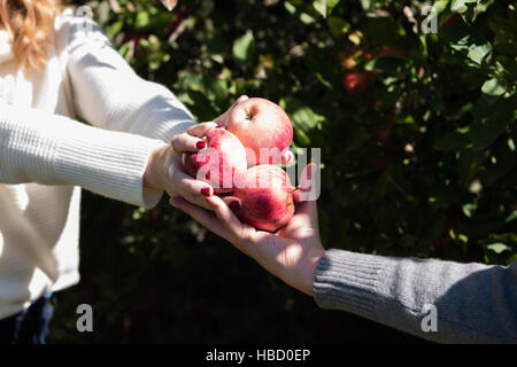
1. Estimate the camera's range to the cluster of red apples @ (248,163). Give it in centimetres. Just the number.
103.8
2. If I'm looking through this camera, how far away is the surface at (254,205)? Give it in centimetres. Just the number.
99.8
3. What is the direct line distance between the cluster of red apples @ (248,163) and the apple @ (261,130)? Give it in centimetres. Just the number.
4.8
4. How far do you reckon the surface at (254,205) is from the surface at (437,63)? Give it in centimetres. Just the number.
33.1
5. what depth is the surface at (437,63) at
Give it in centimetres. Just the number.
115.2
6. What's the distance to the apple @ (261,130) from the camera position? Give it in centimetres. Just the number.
101.0
